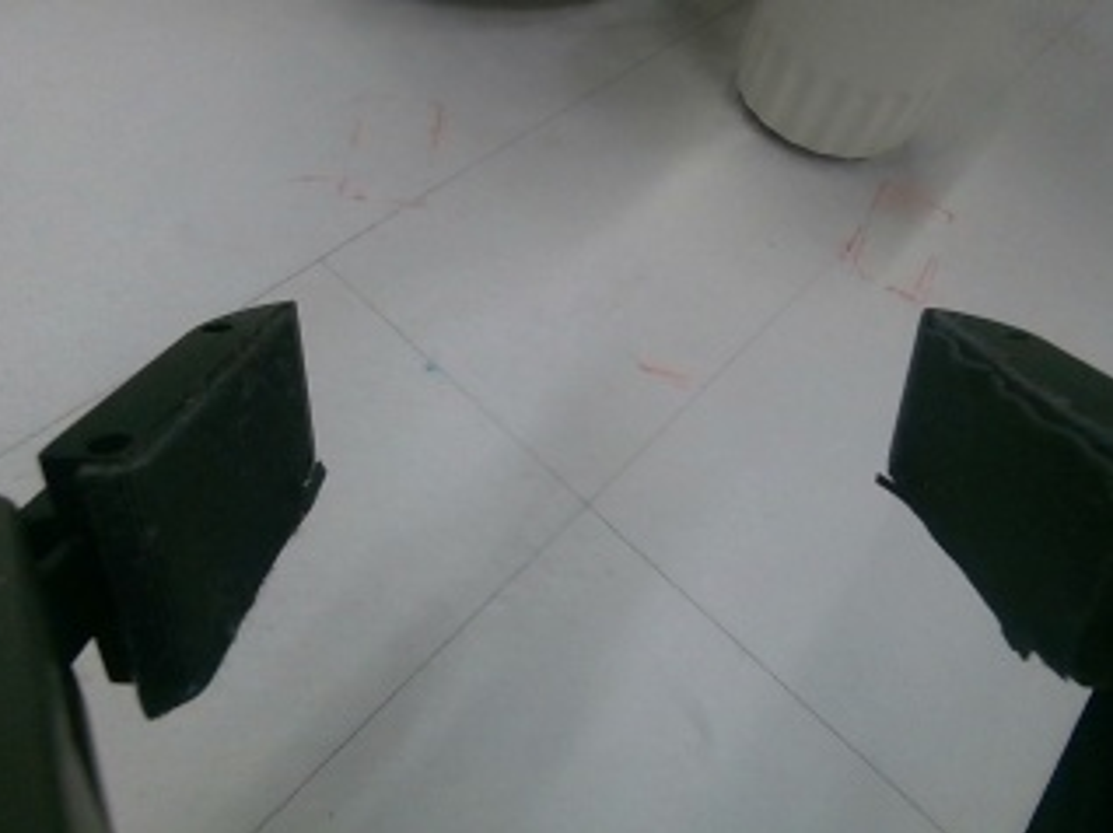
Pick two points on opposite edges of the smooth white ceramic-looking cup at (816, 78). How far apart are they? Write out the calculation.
Actual size ≈ 5.9 cm
Opposite edges: (740, 78), (950, 78)
Apparent size = 950 − 740 = 210 px
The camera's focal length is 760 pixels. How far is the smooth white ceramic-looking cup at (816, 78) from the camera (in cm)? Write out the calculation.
Distance = focal length × actual size ÷ apparent size = 760 × 5.9 ÷ 210 = 21.4 cm
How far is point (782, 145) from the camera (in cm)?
24.1
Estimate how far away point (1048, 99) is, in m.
0.28
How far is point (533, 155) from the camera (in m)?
0.22
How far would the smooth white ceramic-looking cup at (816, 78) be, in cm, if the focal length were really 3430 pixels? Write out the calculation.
Distance = focal length × actual size ÷ apparent size = 3430 × 5.9 ÷ 210 = 96.4 cm
